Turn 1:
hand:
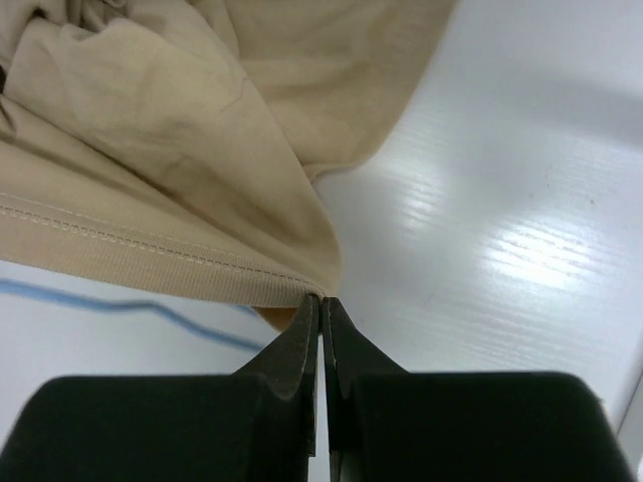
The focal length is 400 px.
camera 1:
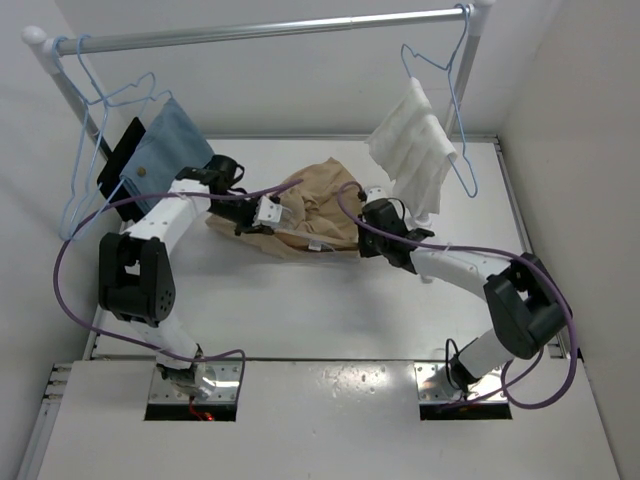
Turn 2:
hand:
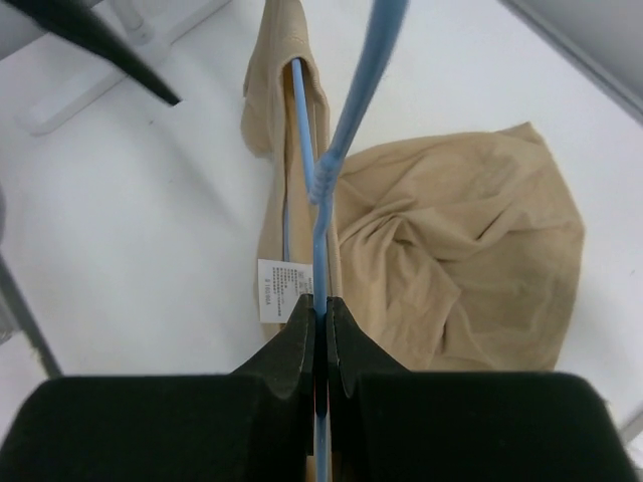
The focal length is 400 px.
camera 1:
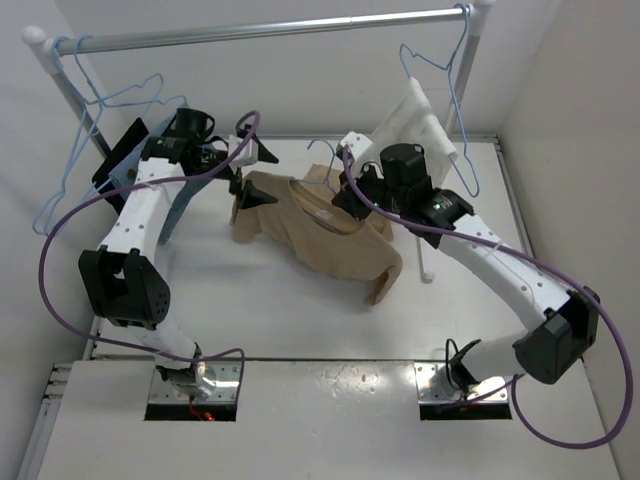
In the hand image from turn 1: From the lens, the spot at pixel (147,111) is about 16.9 cm away.
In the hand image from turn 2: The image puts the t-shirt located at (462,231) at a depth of 43.2 cm.
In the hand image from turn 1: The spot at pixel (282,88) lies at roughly 21.0 cm from the camera.
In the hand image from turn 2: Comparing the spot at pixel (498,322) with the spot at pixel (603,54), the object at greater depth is the spot at pixel (603,54).
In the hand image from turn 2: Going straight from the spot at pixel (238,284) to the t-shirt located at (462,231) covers 25.3 cm.
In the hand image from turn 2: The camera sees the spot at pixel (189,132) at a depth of 48.9 cm.
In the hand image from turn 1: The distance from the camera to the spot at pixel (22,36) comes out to 17.7 cm.
